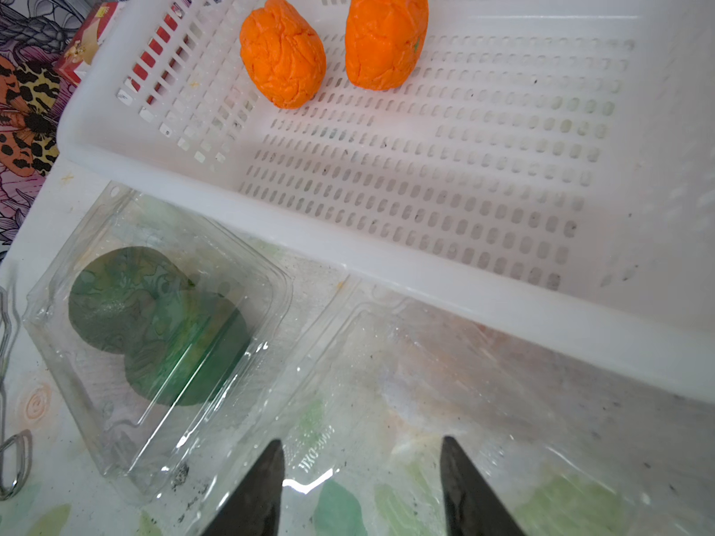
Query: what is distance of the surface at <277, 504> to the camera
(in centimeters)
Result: Looks like 8.6 centimeters.
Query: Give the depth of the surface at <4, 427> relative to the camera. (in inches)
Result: Roughly 10.9 inches.
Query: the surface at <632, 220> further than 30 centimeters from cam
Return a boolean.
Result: False
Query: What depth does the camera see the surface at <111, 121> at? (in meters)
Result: 0.215 meters.
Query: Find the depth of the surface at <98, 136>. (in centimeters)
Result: That's 20.5 centimeters.
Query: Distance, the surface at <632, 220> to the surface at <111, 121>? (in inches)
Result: The distance is about 13.3 inches.
